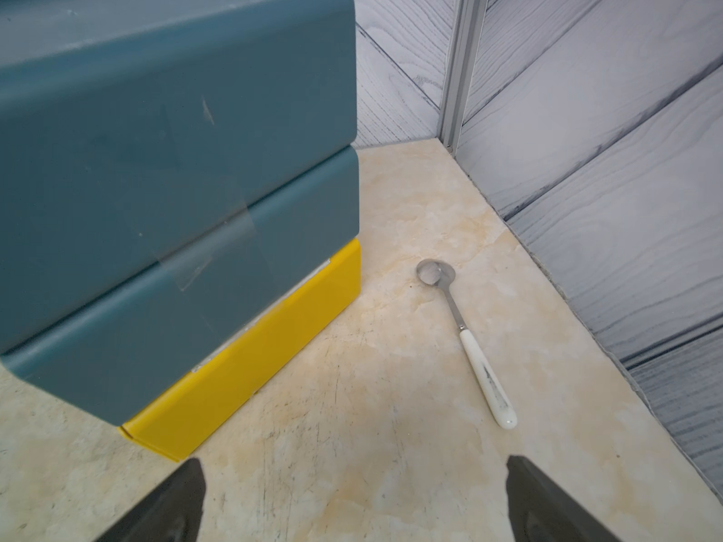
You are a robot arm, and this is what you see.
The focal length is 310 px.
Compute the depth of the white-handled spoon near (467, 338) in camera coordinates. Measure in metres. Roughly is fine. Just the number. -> 0.27
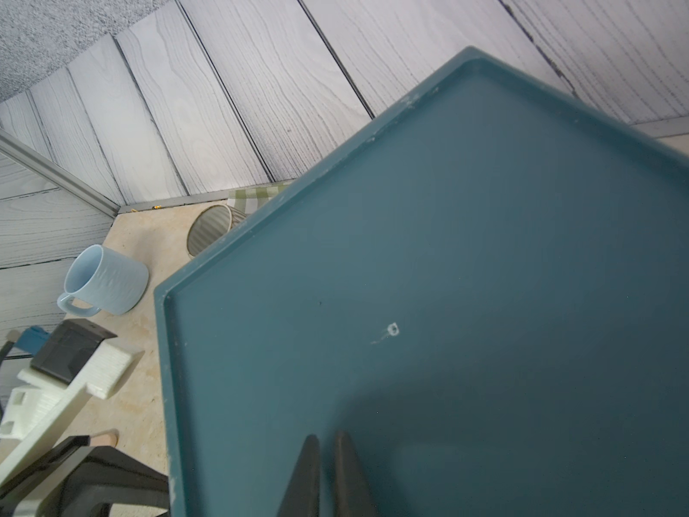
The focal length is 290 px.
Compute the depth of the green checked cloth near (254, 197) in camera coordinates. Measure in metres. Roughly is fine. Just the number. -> 0.46
